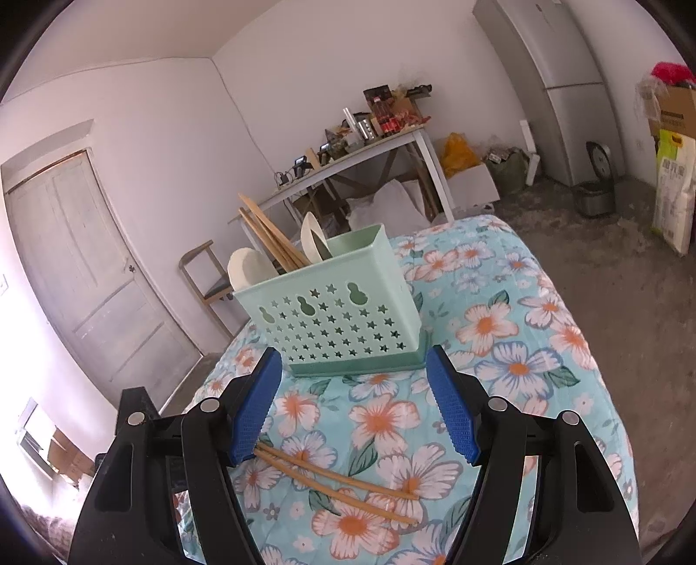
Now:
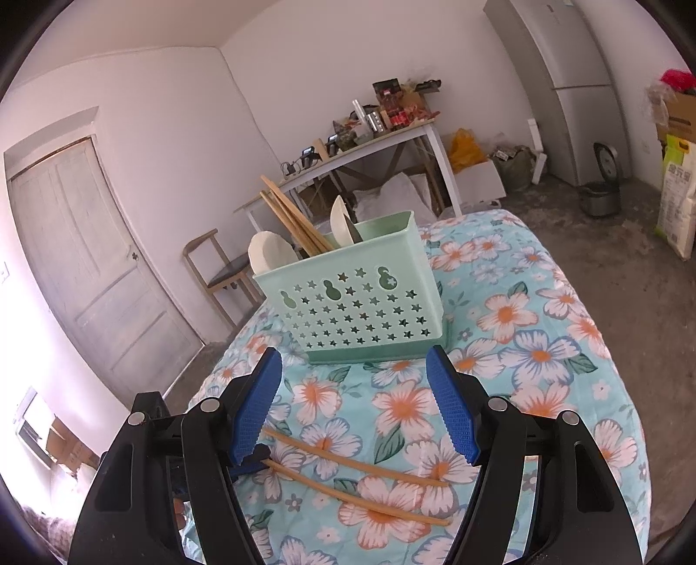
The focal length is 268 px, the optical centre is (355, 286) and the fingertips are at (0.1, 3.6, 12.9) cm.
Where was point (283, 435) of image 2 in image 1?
[265, 447]
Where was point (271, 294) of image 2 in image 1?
[251, 310]
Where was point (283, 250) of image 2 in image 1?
[264, 265]
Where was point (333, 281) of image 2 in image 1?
[306, 297]
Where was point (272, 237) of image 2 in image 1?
[252, 253]
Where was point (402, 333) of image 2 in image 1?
[378, 347]
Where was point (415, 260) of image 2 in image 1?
[384, 275]
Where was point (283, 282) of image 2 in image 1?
[261, 298]
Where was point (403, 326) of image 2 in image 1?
[378, 340]
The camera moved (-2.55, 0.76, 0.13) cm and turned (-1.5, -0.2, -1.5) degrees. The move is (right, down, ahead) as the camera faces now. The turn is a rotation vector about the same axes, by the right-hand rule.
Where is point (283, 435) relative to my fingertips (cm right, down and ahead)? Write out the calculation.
Match in image 1: (265, 447)
Lens distortion: too large to triangulate
Depth by eye ~ 24.4 cm
Right of the camera ~ -7.6 cm
Down from the camera ~ 15.8 cm
From the fingertips = (right, down, depth) - fingertips = (-7.6, 15.8, 24.4) - (0.1, 3.6, 12.9) = (-7.7, 12.2, 11.5) cm
Is that point where the fingertips would close? no
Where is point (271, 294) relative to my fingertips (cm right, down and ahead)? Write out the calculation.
Match in image 1: (251, 310)
Lens distortion: too large to triangulate
Depth by eye ~ 29.3 cm
Right of the camera ~ -9.5 cm
Down from the camera ~ 0.9 cm
From the fingertips = (right, down, depth) - fingertips = (-9.5, 0.9, 29.3) - (0.1, 3.6, 12.9) = (-9.6, -2.7, 16.4) cm
Is that point where the fingertips would close? no
